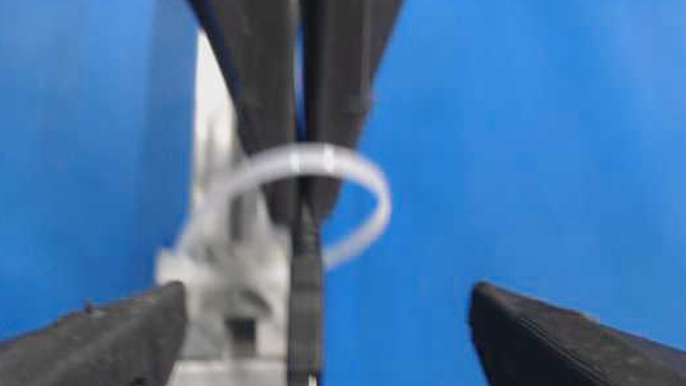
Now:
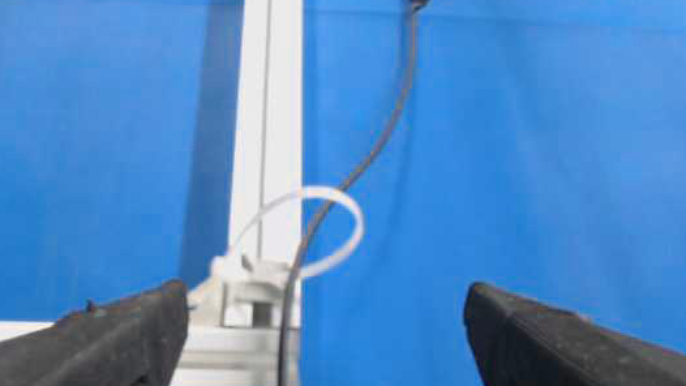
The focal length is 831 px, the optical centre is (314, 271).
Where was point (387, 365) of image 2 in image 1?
[443, 384]
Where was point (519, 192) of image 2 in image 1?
[624, 91]
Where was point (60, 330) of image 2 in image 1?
on the gripper
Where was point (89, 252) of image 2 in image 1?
[0, 233]
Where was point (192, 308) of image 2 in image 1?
hidden
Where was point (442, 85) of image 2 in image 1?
out of view
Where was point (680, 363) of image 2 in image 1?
on the gripper
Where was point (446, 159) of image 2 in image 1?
[514, 48]
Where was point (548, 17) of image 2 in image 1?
out of view
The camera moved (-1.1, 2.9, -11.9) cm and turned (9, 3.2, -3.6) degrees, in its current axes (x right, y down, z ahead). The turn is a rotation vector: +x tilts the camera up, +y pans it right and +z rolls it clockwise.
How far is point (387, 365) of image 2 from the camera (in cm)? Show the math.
Match in image 1: (443, 384)
Lens distortion: small
With the camera's turn undone = (443, 384) rotated by (-9, -3.2, 3.6) degrees = (388, 526)
Shift in y = 526 − 365 = 161 px
Pixels from centre = 526 − 271 = 255 px
Depth = (focal length × move down − pixels from centre × move ahead) / shift = (831 × 2.9 − 255 × (-11.9)) / 161 = (2409.9 − (-3034.5)) / 161 = 5444.4 / 161 = 33.8 cm
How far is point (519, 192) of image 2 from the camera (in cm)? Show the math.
Match in image 1: (624, 91)
Lens distortion: small
With the camera's turn undone = (624, 91) rotated by (-9, -3.2, 3.6) degrees = (573, 244)
Shift in x = 573 − 519 = 54 px
Pixels from centre = 573 − 314 = 259 px
Depth = (focal length × move right − pixels from centre × move ahead) / shift = (831 × (-1.1) − 259 × (-11.9)) / 54 = (-914.1 − (-3082.1)) / 54 = 2168 / 54 = 40.1 cm
